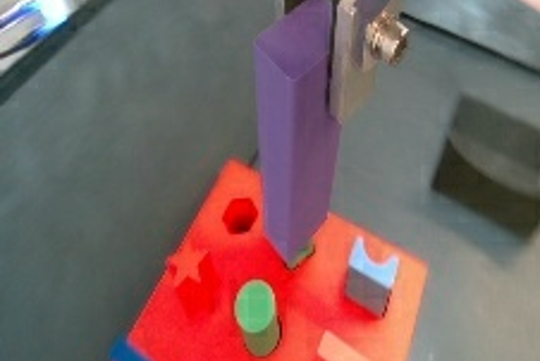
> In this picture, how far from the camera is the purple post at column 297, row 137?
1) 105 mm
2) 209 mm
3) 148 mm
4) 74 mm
3
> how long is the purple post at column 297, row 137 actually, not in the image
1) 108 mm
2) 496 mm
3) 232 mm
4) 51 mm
1
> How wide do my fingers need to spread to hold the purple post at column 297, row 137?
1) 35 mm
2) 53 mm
1
